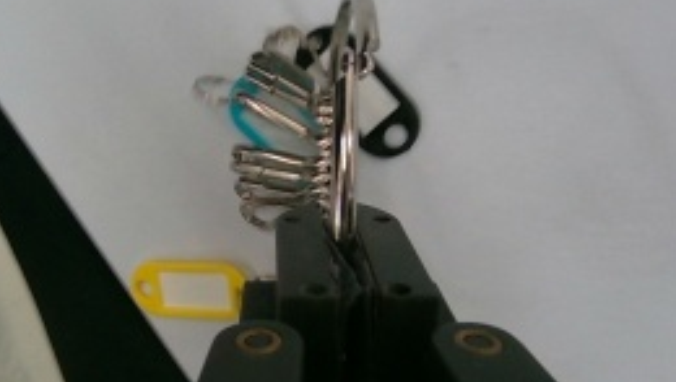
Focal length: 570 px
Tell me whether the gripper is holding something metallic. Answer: Yes, it is.
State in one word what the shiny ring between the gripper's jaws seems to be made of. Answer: Metal
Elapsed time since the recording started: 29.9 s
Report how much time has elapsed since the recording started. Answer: 29.9 s
is the black tag at pixel 388,123 further away than 40cm from cam Answer: No.
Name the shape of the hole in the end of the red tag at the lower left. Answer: The tag is yellow; its hole is round.
